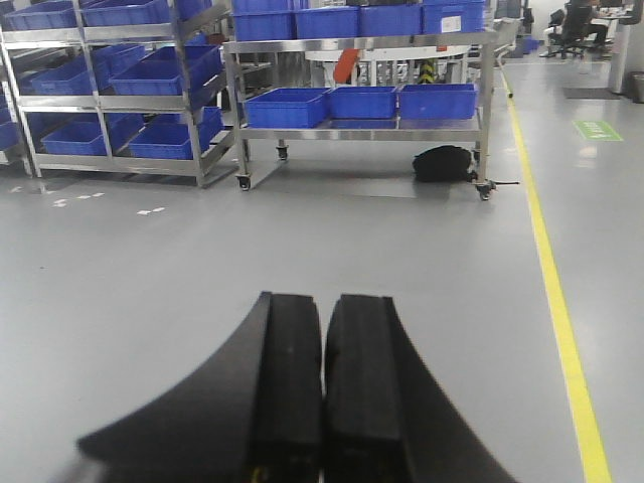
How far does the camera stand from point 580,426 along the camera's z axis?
130.3 centimetres

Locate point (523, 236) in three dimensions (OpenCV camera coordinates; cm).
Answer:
(97.2, 7.9, 229.5)

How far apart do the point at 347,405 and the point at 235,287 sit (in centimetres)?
203.4

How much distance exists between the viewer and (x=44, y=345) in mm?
1747

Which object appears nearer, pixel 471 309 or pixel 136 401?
pixel 136 401

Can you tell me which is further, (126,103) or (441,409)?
(126,103)

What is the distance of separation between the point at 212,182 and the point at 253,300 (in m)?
1.50

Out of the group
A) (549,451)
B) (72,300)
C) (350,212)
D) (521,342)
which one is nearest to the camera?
(549,451)

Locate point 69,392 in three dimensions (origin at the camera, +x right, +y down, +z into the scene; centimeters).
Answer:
(-72.9, 52.6, 153.1)

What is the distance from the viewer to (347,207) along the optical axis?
2756mm

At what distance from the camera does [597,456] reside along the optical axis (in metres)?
1.22

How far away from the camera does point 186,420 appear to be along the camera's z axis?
70 mm

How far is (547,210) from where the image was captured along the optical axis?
2.56m

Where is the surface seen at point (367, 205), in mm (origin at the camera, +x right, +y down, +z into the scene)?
(314, -77, 2743)

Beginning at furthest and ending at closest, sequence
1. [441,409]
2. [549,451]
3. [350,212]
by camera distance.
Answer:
[350,212], [549,451], [441,409]

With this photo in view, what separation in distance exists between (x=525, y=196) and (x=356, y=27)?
128.1 centimetres

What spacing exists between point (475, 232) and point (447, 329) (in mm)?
774

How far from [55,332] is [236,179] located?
1.68 m

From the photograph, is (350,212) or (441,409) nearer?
(441,409)

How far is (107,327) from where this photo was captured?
1.83m

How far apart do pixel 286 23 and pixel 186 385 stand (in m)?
2.76

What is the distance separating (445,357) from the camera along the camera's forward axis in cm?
158.3

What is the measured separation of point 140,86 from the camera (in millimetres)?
3004
